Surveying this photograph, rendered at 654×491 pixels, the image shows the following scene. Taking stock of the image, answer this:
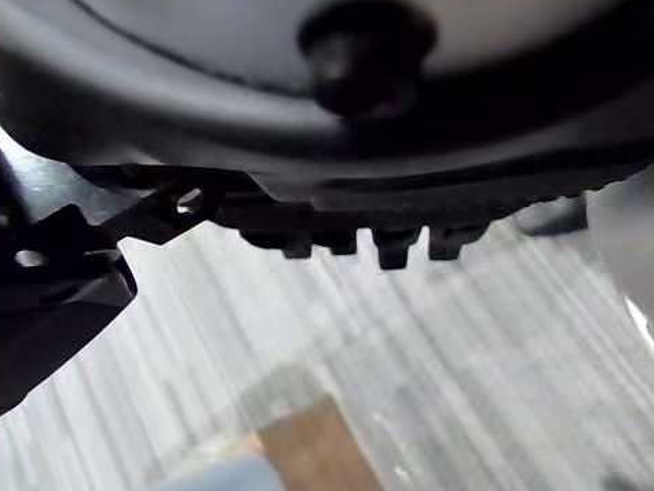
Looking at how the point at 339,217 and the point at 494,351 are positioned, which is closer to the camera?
the point at 339,217

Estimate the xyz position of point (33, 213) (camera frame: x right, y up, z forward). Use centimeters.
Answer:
(-5.6, 0.6, 7.9)

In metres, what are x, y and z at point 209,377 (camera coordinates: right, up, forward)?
(-0.248, -0.279, 0.858)

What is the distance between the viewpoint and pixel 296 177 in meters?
0.063

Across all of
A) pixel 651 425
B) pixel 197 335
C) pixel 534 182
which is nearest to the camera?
pixel 534 182

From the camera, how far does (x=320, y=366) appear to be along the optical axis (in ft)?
2.407

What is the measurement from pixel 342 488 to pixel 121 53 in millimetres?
686

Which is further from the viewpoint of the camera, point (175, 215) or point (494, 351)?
point (494, 351)

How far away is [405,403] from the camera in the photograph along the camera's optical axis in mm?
667

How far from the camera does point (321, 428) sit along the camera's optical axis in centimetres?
65.1

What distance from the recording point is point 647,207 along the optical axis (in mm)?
141

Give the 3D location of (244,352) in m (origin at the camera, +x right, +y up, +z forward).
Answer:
(-0.165, -0.213, 0.810)

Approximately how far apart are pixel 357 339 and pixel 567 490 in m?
0.369

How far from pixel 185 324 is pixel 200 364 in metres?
0.091

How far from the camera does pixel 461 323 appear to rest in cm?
61.8

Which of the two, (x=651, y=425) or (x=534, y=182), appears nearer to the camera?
(x=534, y=182)

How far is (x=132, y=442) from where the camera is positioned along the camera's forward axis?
99.2cm

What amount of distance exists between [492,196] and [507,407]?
627 millimetres

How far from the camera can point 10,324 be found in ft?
0.265

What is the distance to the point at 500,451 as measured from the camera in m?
0.607

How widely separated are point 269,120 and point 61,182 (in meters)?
0.050

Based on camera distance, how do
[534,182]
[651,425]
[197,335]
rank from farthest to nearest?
[197,335], [651,425], [534,182]

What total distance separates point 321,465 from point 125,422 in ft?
2.087
